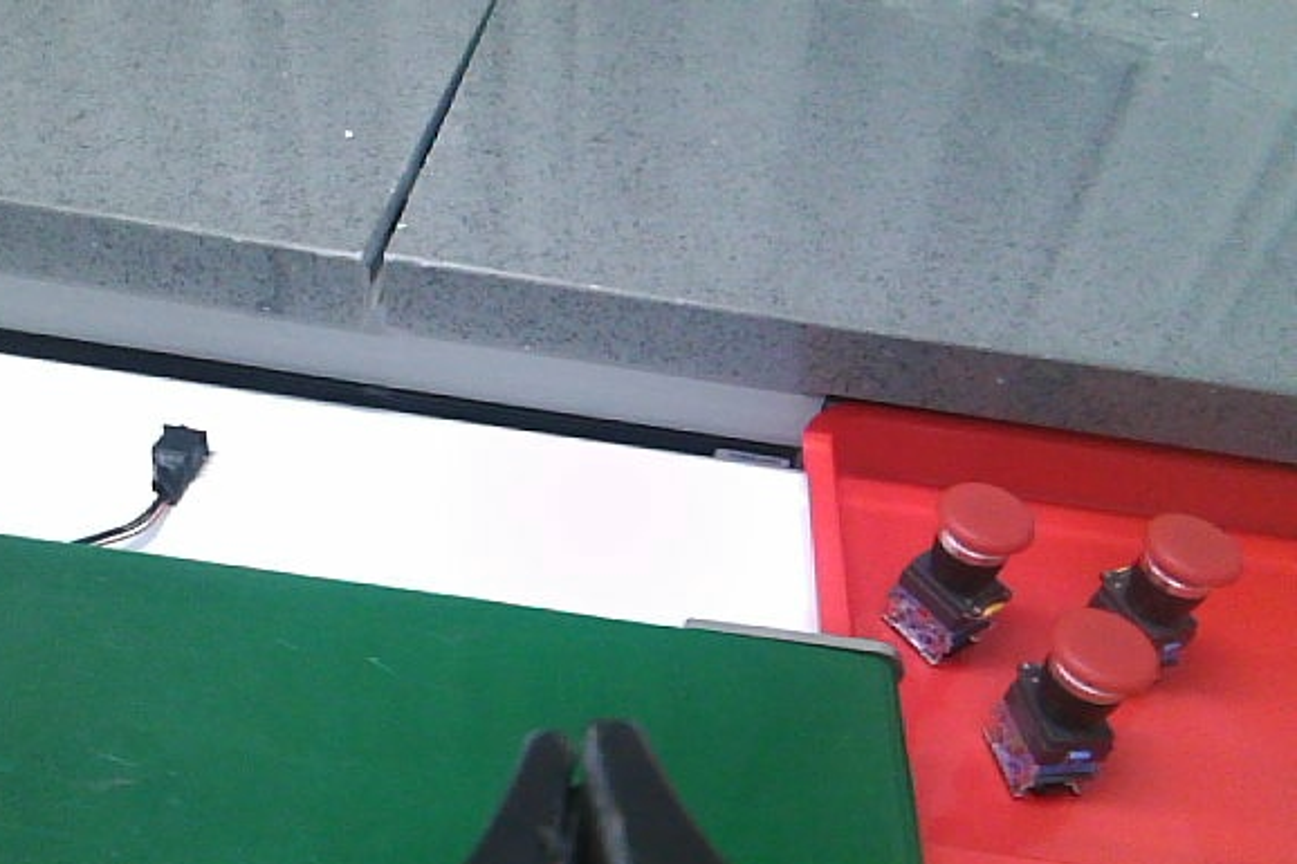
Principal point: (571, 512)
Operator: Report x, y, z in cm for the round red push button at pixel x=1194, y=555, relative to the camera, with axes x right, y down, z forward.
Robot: 24.2, 1.6, 43.4
